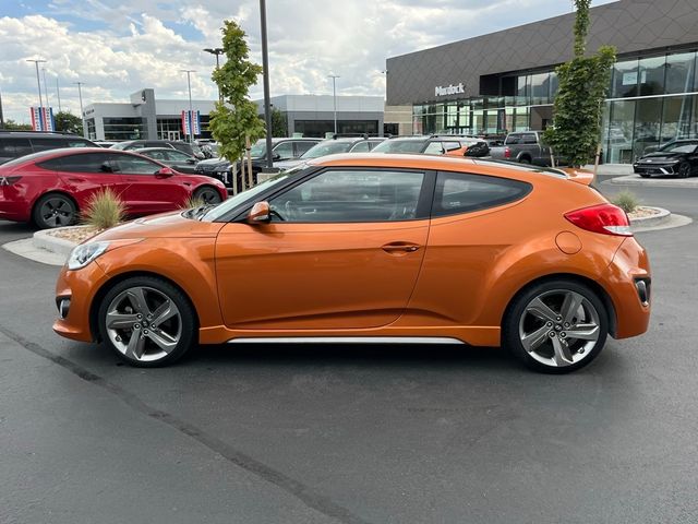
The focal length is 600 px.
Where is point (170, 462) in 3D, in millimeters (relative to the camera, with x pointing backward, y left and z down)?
(-3219, 949, 1065)

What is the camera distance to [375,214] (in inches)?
172

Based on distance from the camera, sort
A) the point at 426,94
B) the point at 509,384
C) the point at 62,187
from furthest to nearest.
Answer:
the point at 426,94, the point at 62,187, the point at 509,384

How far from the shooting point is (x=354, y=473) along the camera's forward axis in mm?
3111

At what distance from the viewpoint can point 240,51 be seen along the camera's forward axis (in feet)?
39.8

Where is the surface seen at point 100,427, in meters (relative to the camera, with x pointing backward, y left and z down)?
(-3.62, 1.48, 0.99)

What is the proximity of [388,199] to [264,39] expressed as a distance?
10.7m

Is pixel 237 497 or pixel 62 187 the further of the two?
pixel 62 187

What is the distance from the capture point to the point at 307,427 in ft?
11.9

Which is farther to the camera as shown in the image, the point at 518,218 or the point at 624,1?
the point at 624,1

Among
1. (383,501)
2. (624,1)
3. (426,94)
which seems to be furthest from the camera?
(426,94)

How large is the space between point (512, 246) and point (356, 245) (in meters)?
1.09

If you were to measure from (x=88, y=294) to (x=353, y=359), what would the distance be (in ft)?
6.68

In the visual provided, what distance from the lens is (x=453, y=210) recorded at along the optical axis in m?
4.34

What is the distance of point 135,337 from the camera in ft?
14.7

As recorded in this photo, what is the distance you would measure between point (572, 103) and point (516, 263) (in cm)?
1046

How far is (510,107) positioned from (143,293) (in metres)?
38.7

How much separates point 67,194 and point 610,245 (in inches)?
392

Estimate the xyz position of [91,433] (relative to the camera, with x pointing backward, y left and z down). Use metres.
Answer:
(-3.54, 1.51, 1.00)

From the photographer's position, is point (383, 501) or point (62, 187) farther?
point (62, 187)

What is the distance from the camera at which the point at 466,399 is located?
13.2ft

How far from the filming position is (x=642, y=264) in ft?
14.3

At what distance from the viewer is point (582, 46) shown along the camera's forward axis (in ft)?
44.9
